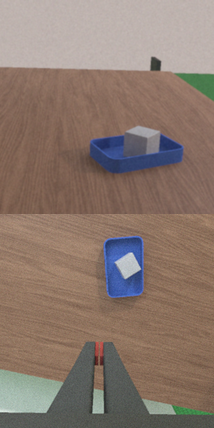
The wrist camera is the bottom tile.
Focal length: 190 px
Depth reading at the cube at [127, 265]?
13.3 inches

Which is further into the scene, the point at [27, 300] or the point at [213, 412]?
the point at [213, 412]

What is the direct line distance between the cube at [127, 265] and the tray at [112, 272]?
1.7 inches

